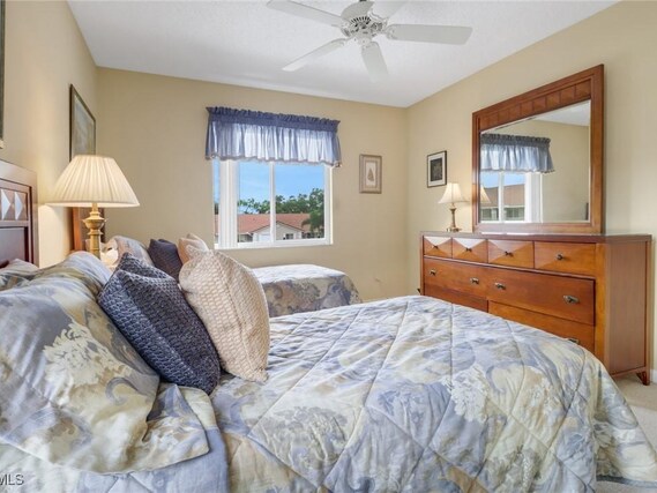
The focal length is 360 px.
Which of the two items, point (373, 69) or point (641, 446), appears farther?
point (373, 69)

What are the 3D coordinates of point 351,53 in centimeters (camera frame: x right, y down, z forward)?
(20, -171, 324)

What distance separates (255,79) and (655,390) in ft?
13.4

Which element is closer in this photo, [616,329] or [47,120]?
[47,120]

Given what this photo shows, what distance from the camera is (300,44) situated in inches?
120

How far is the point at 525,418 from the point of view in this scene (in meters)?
1.10

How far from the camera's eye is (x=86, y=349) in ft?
2.50

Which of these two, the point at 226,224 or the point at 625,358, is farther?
the point at 226,224

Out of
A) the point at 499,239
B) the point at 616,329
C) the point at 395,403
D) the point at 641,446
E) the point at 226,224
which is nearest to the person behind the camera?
the point at 395,403

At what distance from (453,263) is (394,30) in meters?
1.99

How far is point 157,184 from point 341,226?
2110 mm

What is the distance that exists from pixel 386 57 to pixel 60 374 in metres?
3.44

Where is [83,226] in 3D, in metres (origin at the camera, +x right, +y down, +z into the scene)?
(-1.83, -0.15, 2.63)

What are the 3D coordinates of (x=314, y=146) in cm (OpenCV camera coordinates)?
(-17, -117, 423)

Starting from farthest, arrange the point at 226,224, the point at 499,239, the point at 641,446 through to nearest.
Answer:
the point at 226,224, the point at 499,239, the point at 641,446

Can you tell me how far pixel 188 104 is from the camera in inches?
145

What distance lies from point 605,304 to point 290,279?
2078 mm

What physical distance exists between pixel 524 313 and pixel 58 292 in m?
2.84

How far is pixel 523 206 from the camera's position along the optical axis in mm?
3279

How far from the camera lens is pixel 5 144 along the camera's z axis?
4.48 feet

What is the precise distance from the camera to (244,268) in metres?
1.21

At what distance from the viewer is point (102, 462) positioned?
0.67m

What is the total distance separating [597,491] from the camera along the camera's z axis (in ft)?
4.83
